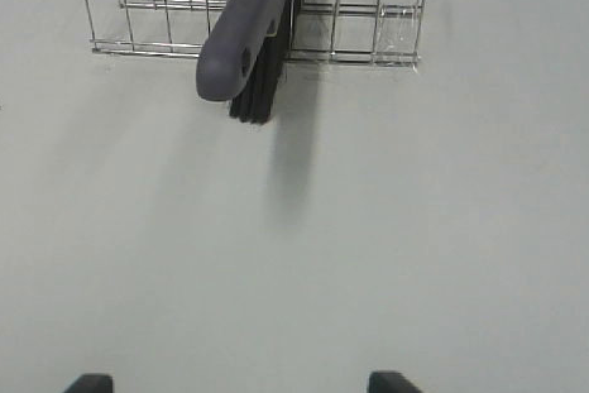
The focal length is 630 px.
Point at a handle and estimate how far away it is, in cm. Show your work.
Position in the image: (252, 13)
Endpoints: (219, 20), (261, 43)
Size in the image = √((261 − 219)² + (43 − 20)²) = 48 px
Actual size ≈ 2.9 cm
Distance = focal length × actual size / size in the image = 630 × 2.9 / 48 = 38.1 cm
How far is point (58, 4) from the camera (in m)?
0.653
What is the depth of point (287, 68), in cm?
57.0
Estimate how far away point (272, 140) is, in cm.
51.0
